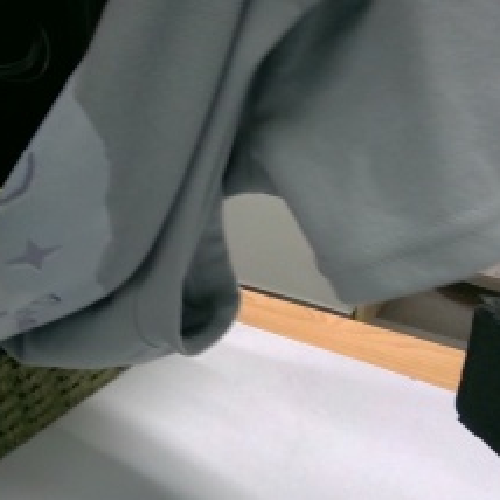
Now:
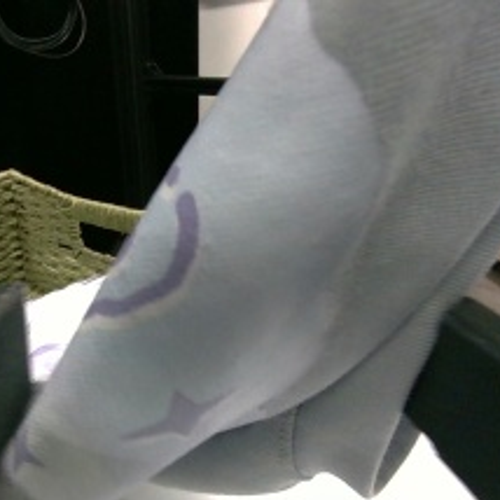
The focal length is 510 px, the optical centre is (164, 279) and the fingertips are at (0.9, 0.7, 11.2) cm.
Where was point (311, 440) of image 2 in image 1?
[146, 316]
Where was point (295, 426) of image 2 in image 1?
[136, 303]
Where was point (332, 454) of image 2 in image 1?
[158, 324]
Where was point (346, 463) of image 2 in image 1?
[166, 324]
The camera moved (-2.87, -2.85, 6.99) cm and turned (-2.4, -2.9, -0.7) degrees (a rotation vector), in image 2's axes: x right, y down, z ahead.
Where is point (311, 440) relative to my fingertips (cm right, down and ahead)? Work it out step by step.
Same point in image 1: (146, 316)
Lens distortion: small
Corrected for the turn = (146, 316) rotated by (2.4, 2.9, 0.7) degrees = (172, 294)
Shift in y = 294 − 440 = -146 px
Pixels from centre = 294 − 279 = 15 px
Depth = (focal length × move down − pixels from centre × move ahead) ÷ shift = (510 × (-2.85) − 15 × 6.99) ÷ (-146) = (-1453.5 − 104.85) ÷ (-146) = -1558.35 ÷ (-146) = 10.7 cm
Right of the camera = (x − centre x) × depth ÷ focal length = (311 − 164) × 10.7 ÷ 510 = 3.1 cm
Down from the camera = (y − centre y) × depth ÷ focal length = (440 − 279) × 10.7 ÷ 510 = 3.4 cm
Offset = (right, down, depth) − fingertips = (3.1, 3.4, 10.7) − (0.9, 0.7, 11.2) = (2.2, 2.7, -0.5) cm
Between the fingers? no
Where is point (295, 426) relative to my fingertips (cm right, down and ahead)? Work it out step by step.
Same point in image 1: (136, 303)
Lens distortion: small
Corrected for the turn = (136, 303) rotated by (2.4, 2.9, 0.7) degrees = (162, 281)
Shift in y = 281 − 426 = -145 px
Pixels from centre = 281 − 279 = 2 px
Depth = (focal length × move down − pixels from centre × move ahead) ÷ shift = (510 × (-2.85) − 2 × 6.99) ÷ (-145) = (-1453.5 − 13.98) ÷ (-145) = -1467.48 ÷ (-145) = 10.1 cm
Right of the camera = (x − centre x) × depth ÷ focal length = (295 − 164) × 10.1 ÷ 510 = 2.6 cm
Down from the camera = (y − centre y) × depth ÷ focal length = (426 − 279) × 10.1 ÷ 510 = 2.9 cm
Offset = (right, down, depth) − fingertips = (2.6, 2.9, 10.1) − (0.9, 0.7, 11.2) = (1.7, 2.2, -1.1) cm
Between the fingers? maybe
